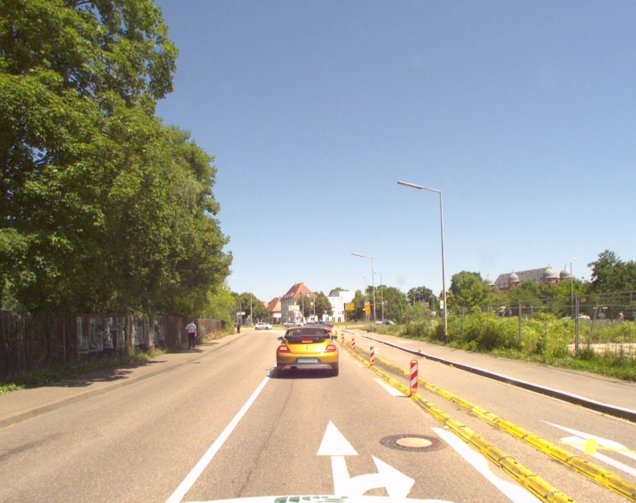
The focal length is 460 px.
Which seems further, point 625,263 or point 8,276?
point 625,263

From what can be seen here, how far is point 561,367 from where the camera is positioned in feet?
41.8

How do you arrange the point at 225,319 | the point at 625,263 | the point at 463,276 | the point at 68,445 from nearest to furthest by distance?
the point at 68,445
the point at 463,276
the point at 225,319
the point at 625,263

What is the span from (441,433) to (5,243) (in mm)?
8934

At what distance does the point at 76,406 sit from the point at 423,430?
7.32m

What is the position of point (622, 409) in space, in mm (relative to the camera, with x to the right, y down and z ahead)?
(4909, 2529, 7234)

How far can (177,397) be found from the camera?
982 cm

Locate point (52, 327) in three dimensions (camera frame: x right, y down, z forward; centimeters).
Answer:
(-800, 227, 1330)

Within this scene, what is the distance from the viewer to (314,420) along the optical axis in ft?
22.9

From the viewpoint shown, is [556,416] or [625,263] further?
[625,263]

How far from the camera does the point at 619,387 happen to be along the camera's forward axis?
30.9 ft

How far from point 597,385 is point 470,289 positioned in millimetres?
31886

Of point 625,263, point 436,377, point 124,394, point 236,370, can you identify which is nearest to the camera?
point 124,394

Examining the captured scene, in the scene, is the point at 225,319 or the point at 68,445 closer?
the point at 68,445

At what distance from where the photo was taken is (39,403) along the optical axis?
873 centimetres

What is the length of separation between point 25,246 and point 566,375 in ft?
42.3

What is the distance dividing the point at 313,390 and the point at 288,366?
1654 millimetres

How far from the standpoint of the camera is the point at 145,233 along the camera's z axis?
509 inches

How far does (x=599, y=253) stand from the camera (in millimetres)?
70069

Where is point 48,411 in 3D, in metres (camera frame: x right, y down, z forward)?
(-5.22, 3.04, 8.31)

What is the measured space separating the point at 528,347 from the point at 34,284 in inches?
600

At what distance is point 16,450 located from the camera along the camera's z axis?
18.6 ft

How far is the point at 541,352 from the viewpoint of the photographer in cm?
1485
